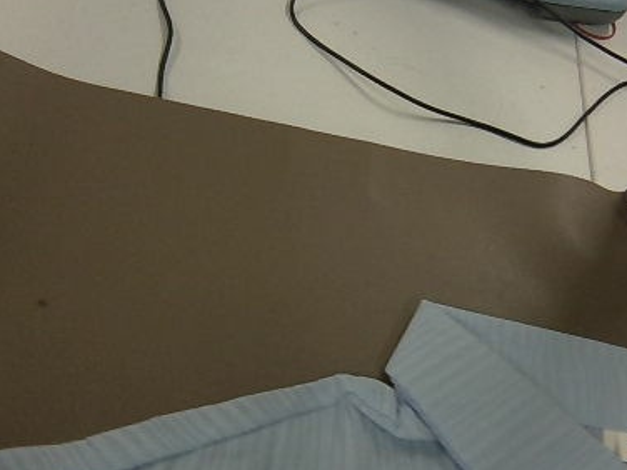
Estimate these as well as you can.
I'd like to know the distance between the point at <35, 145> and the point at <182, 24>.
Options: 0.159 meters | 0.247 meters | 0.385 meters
0.247 meters
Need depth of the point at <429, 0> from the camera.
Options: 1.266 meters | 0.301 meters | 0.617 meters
0.617 meters
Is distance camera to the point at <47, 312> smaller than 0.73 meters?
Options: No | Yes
Yes
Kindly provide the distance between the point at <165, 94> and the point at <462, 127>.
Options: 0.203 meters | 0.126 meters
0.203 meters
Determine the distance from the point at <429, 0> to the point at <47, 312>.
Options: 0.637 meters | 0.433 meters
0.433 meters
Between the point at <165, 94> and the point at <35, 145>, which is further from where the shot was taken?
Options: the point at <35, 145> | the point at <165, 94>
the point at <165, 94>
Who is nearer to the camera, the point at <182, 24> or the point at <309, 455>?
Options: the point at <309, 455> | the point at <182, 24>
the point at <309, 455>
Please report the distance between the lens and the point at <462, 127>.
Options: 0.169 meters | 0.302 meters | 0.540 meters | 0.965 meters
0.540 meters
